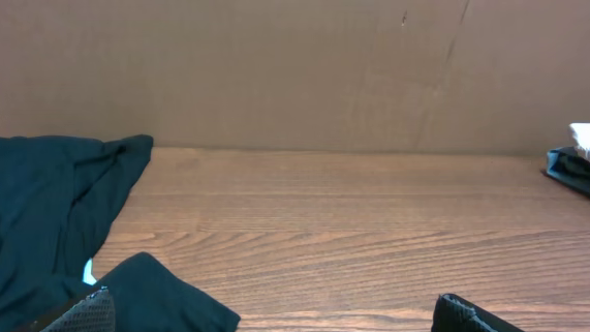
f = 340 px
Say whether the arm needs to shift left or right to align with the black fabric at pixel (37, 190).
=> Left.
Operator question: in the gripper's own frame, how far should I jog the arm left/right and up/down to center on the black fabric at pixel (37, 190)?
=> Left by 28.1 cm, then down by 10.4 cm.
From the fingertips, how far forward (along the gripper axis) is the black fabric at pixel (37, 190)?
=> 27.8 cm.
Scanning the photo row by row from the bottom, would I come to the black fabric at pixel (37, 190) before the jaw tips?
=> No.
